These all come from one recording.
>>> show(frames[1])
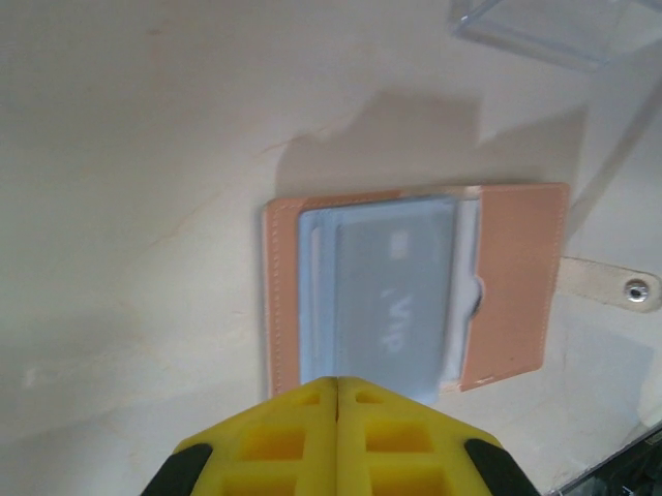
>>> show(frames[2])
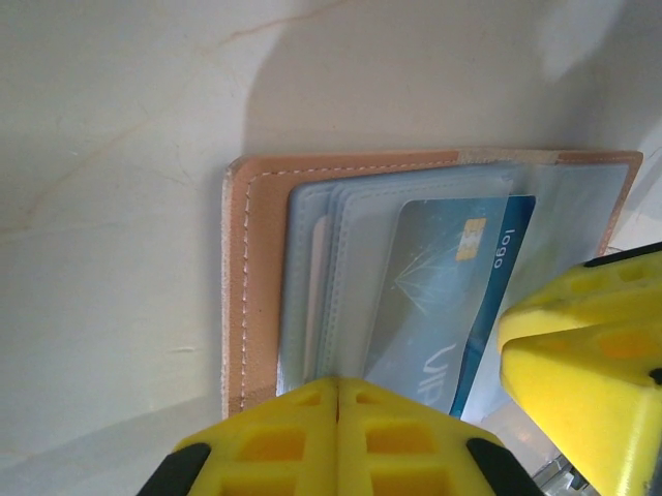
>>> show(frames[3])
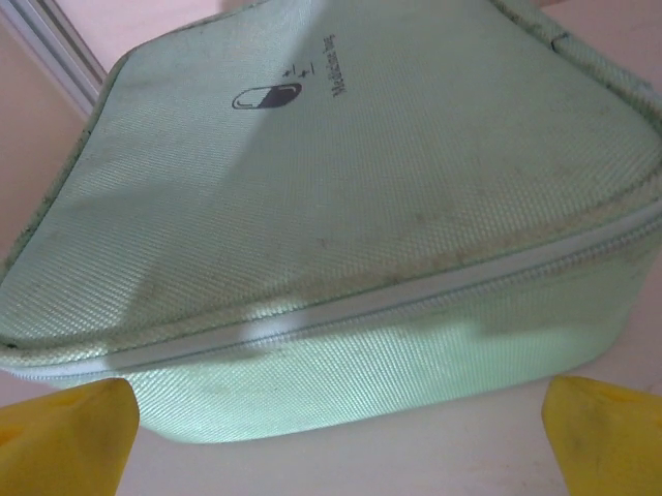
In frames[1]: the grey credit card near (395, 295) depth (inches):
6.4
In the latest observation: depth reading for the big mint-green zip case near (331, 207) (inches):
4.6
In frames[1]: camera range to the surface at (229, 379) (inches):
5.9
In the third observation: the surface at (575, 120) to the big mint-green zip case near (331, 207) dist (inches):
2.8
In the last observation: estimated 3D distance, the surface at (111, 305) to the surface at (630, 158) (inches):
5.7
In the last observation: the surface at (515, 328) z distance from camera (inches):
4.7
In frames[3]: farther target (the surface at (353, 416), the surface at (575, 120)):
surface at (353, 416)
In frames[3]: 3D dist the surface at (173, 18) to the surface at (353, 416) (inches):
15.7
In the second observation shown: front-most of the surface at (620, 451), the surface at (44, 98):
surface at (44, 98)
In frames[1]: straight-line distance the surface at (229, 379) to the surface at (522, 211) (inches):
6.1
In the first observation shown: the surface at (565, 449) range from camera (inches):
12.1
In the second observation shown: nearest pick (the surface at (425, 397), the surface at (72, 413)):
surface at (72, 413)
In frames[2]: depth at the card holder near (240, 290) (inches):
3.0
